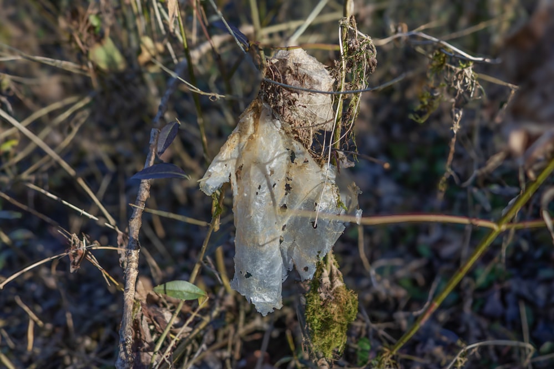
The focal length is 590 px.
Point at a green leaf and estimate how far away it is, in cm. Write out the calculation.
Position in the image: (180, 290)
Edges: (154, 287), (205, 294)
Apparent size = √((205 − 154)² + (294 − 287)²) = 51 px
Real size ≈ 5.3 cm
Depth = focal length × real size ÷ apparent size = 590 × 5.3 ÷ 51 = 61.3 cm
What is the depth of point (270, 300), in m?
0.56
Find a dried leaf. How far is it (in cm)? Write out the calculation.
Position in the image: (160, 172)
Edges: (131, 177), (188, 175)
Apparent size = √((188 − 131)² + (177 − 175)²) = 57 px
Real size ≈ 5.4 cm
Depth = focal length × real size ÷ apparent size = 590 × 5.4 ÷ 57 = 55.9 cm
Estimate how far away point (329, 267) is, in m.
0.58
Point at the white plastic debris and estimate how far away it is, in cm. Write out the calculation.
Position in the image: (275, 200)
Edges: (280, 306), (295, 52)
Apparent size = √((295 − 280)² + (306 − 52)²) = 254 px
Real size ≈ 23.9 cm
Depth = focal length × real size ÷ apparent size = 590 × 23.9 ÷ 254 = 55.5 cm
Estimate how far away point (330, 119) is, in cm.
53.7
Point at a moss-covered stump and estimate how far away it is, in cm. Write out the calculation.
Position in the image: (329, 310)
Edges: (329, 359), (331, 254)
Apparent size = √((331 − 329)² + (359 − 254)²) = 105 px
Real size ≈ 10.5 cm
Depth = focal length × real size ÷ apparent size = 590 × 10.5 ÷ 105 = 59.0 cm
